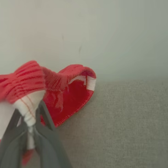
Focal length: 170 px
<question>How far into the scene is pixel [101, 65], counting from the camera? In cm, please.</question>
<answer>Roughly 41.7 centimetres from the viewpoint.</answer>
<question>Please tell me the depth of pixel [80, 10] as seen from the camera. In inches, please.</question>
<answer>That's 14.1 inches.</answer>
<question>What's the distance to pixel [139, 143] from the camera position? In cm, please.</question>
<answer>That's 17.8 centimetres.</answer>
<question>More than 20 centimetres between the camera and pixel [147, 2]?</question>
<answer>Yes.</answer>
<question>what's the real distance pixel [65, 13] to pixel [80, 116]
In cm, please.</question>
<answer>About 23.5 centimetres, straight-line.</answer>
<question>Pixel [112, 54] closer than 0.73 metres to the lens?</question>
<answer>Yes.</answer>
